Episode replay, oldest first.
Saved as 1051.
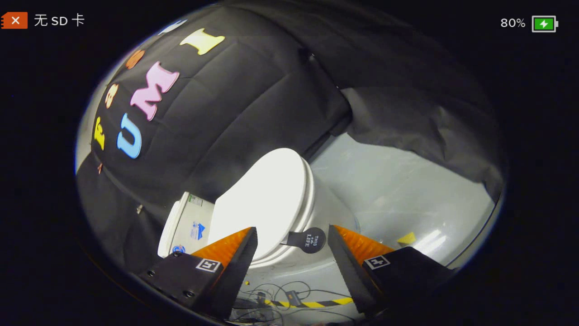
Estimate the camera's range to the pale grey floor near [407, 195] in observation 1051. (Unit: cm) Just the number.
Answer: 56.9
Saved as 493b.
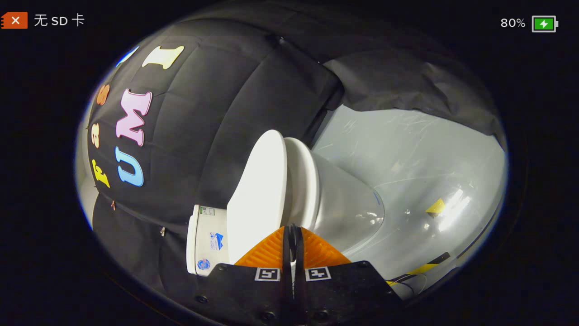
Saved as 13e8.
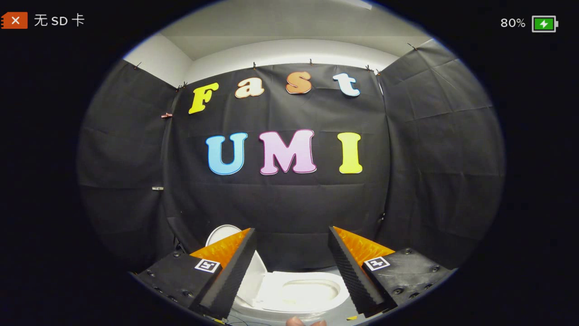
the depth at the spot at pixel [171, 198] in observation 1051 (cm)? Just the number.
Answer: 88.3
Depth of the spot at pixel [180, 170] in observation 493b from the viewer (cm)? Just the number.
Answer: 73.4
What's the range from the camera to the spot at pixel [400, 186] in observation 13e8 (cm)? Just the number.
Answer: 77.8
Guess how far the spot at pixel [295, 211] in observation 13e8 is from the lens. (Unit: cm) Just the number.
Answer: 93.5
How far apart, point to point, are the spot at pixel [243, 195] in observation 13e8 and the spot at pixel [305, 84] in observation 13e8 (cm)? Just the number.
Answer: 106.1
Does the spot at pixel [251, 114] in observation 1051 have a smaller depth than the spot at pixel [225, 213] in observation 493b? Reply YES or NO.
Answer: NO
